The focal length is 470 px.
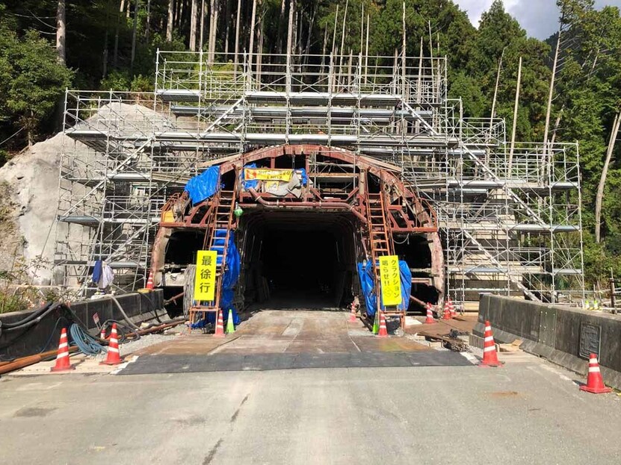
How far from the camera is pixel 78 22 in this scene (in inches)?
1296

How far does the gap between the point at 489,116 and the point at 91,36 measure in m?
32.3

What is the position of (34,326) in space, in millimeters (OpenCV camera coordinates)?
(-5666, 1937, 9922)

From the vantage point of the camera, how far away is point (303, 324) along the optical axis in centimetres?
1849

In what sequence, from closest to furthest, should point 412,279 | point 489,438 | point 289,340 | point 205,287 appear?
1. point 489,438
2. point 289,340
3. point 205,287
4. point 412,279

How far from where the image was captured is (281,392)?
7.34 meters

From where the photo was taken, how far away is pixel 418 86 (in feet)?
88.2

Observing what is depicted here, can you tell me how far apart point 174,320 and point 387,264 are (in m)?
7.97

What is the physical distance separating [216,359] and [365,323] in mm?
9177

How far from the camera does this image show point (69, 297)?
762 inches

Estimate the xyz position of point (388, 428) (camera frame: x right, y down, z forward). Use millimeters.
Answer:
(930, 2347, 5635)

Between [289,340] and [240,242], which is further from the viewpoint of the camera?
[240,242]

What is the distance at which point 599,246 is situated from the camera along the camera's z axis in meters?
33.0

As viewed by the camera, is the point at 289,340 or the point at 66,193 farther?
the point at 66,193

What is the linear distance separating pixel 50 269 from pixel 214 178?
9598 mm

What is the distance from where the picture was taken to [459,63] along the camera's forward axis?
4420 cm

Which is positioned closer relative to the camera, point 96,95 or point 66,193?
point 66,193

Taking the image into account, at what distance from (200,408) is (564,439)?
454 cm

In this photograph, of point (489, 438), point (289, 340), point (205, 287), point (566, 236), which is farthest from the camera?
point (566, 236)

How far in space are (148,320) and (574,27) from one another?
41.7 metres

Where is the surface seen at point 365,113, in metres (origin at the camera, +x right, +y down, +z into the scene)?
(2.82, -6.12, 24.35)

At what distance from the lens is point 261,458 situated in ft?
15.7

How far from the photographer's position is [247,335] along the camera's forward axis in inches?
588
